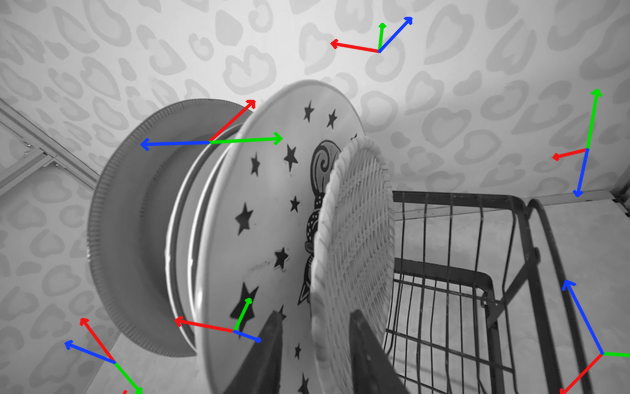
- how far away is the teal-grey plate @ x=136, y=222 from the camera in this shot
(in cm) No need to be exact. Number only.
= 16
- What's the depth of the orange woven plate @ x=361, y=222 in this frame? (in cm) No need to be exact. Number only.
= 18
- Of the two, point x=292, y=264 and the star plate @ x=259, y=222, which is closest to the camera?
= star plate @ x=259, y=222
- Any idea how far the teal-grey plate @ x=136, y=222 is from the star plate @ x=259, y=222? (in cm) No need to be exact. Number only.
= 11
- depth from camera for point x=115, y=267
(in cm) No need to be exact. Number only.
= 14
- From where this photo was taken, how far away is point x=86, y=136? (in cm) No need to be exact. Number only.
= 54
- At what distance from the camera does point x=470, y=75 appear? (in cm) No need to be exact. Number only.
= 33
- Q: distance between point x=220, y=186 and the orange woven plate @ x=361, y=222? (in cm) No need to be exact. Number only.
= 12
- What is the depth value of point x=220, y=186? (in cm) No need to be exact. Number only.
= 8
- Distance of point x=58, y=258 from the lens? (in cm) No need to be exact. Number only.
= 58
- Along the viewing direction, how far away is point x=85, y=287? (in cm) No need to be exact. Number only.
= 62
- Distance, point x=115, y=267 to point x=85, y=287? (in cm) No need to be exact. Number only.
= 72
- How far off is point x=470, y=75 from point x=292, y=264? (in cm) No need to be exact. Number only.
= 37
